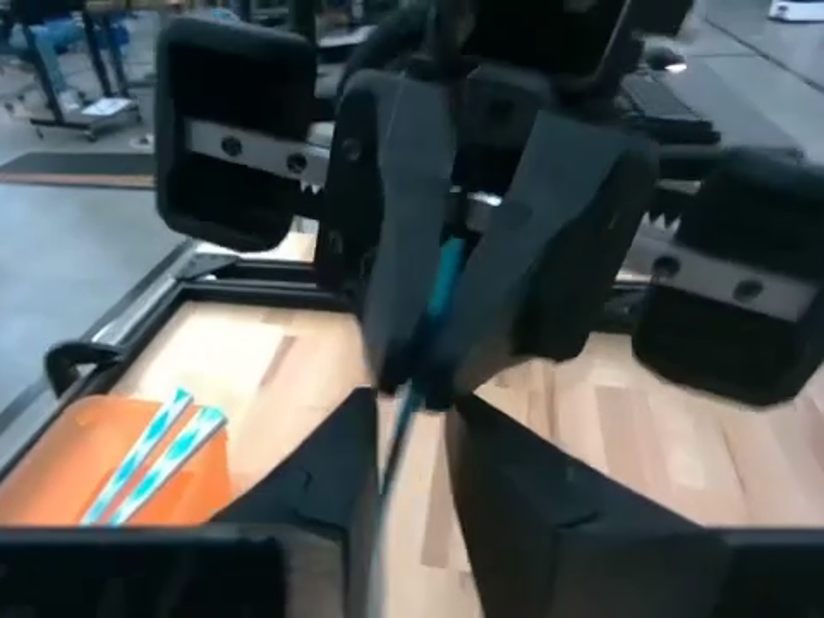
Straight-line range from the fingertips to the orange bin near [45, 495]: thirty-nine centimetres.
